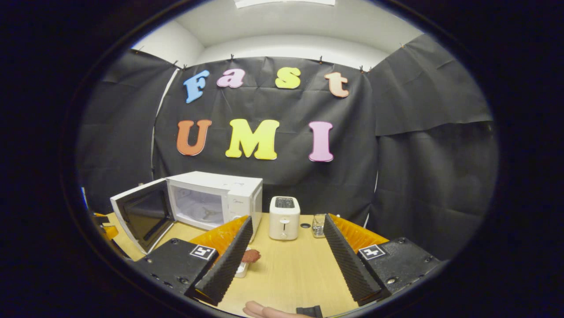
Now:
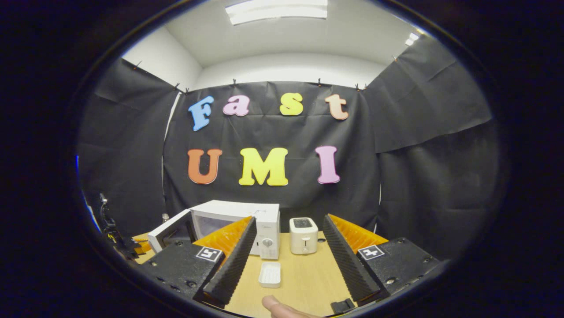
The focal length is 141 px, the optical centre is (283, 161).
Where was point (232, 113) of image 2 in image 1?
[226, 85]
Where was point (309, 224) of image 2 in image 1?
[292, 205]
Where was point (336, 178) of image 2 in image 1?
[329, 157]
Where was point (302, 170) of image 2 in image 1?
[293, 145]
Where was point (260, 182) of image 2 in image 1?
[247, 154]
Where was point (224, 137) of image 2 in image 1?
[215, 108]
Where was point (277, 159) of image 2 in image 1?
[267, 131]
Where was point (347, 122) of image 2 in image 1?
[347, 100]
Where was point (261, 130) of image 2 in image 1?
[254, 102]
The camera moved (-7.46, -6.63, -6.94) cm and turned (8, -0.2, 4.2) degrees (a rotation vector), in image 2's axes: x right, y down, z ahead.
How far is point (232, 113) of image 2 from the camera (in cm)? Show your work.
Same point in image 1: (226, 85)
Lens distortion: too large to triangulate
Depth ≈ 106.4 cm
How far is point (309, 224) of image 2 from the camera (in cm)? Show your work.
Same point in image 1: (292, 205)
Lens distortion: too large to triangulate
Depth ≈ 67.2 cm
